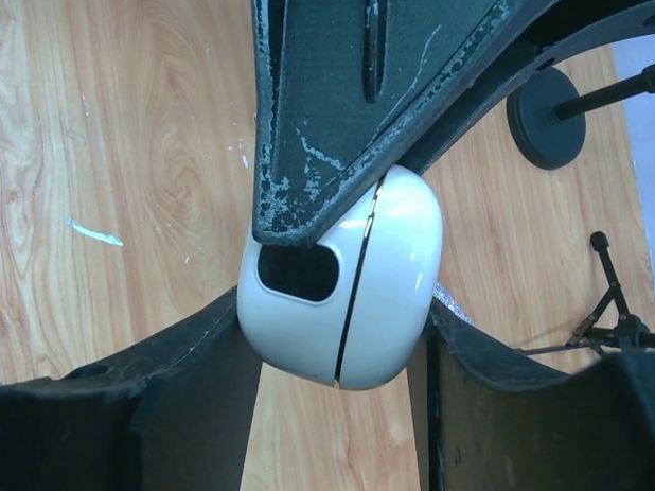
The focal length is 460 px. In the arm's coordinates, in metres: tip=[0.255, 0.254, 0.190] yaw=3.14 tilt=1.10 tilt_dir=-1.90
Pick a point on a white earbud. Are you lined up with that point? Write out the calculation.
White earbud: pixel (332, 297)
Where the gripper would land if it went straight down: (205, 291)
Offset right in the image ≈ -0.026 m (as if seen from straight overhead; perspective puts the point's pixel right of the landing spot)
Offset up in the image ≈ -0.002 m
Image right, in the arm's axes = (cos(yaw), sin(yaw)) = (cos(3.14), sin(3.14)) = (-1.000, 0.002)
Image up, in the arm's axes = (-sin(yaw), cos(yaw)) = (-0.002, -1.000)
Move = offset right · image right + offset up · image up = -0.026 · (-1.000, 0.002) + (-0.002) · (-0.002, -1.000) = (0.026, 0.002) m
Goal = tip + move = (0.255, 0.254) + (0.026, 0.002) = (0.281, 0.256) m
Distance to move = √(0.026² + 0.002²) = 0.026 m
Lined up (within 0.02 m)? 0.026 ≥ 0.02, so no
